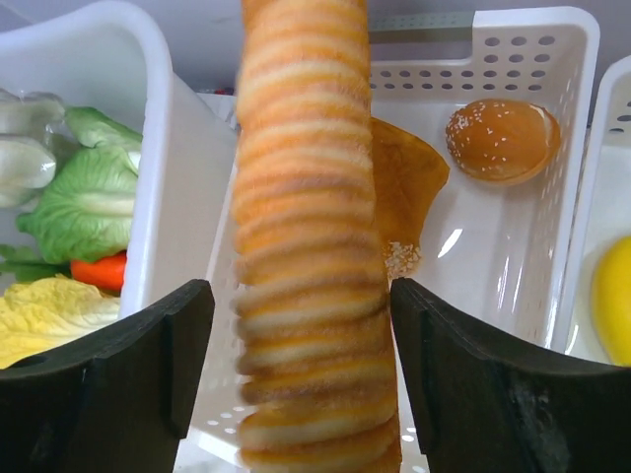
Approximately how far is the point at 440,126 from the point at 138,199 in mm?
226

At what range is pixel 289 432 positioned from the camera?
111 mm

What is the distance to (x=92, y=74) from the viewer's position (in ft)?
1.038

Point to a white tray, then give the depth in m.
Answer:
[473, 236], 0.282 m

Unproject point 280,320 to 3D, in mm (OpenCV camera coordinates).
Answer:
(-11, 25, 117)

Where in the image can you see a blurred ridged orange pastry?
[311,246]

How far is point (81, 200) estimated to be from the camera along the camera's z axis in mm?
315

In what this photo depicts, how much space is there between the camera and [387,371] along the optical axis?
12.0 cm

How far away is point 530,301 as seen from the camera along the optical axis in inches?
9.11

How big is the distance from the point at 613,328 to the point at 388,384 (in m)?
0.183

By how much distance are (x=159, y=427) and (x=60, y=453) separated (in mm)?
37

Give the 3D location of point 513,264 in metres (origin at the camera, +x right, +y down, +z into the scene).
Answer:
(0.136, 0.018, 0.269)

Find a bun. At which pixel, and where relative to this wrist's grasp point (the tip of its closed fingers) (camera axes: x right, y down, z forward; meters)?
(503,138), offset (0.118, -0.080, 0.083)

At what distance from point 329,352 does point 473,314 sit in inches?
7.57

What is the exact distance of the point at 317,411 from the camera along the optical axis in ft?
0.363

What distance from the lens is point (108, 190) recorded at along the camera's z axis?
0.312 metres

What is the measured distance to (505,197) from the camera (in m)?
0.278

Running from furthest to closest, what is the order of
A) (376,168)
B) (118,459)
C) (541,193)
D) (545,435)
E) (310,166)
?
1. (541,193)
2. (376,168)
3. (310,166)
4. (118,459)
5. (545,435)

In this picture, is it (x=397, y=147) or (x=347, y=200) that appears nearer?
(x=347, y=200)

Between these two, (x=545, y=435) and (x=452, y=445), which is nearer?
(x=545, y=435)
